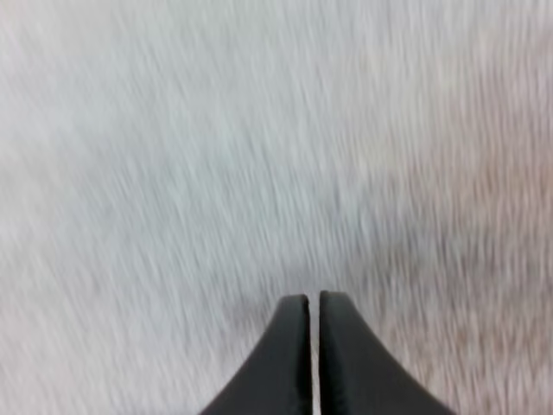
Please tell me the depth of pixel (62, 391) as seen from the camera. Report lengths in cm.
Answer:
19.9
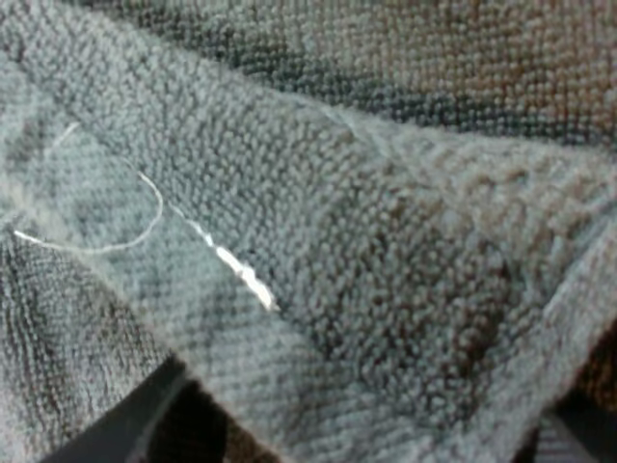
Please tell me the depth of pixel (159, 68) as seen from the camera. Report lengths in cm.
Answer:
12.3
